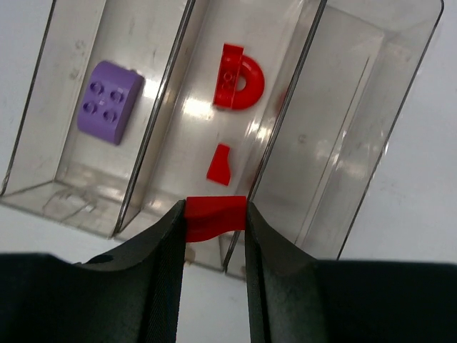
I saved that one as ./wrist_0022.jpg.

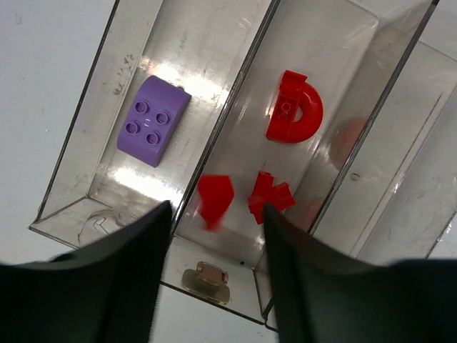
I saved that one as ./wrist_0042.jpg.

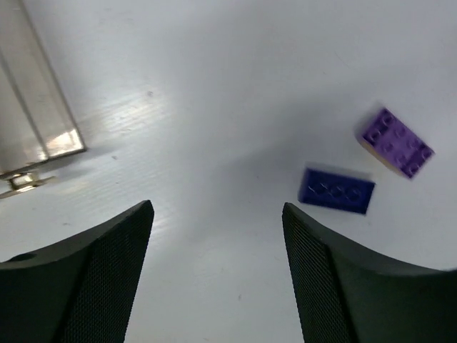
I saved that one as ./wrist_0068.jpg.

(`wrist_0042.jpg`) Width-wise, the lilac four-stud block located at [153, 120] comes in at 0.034 m.
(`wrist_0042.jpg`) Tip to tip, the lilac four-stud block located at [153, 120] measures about 0.059 m.
